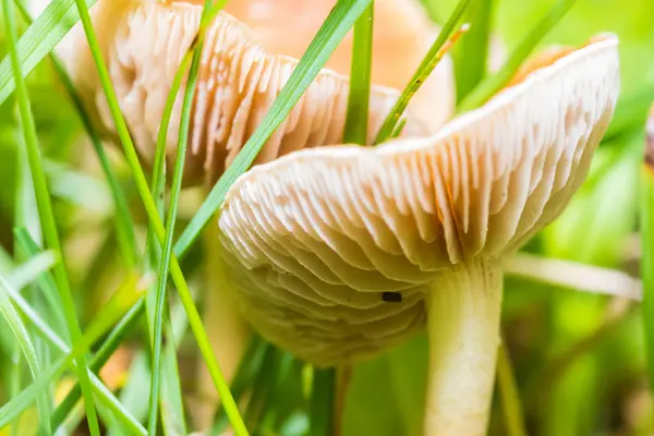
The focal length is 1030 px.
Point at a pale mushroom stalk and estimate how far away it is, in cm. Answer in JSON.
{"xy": [463, 347], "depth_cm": 10.1}
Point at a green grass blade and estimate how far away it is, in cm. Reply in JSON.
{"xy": [167, 242], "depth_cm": 8.9}
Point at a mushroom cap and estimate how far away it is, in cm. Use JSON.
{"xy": [408, 212], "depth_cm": 8.9}
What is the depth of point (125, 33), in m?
0.10
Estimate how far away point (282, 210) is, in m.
0.09
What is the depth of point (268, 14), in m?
0.13
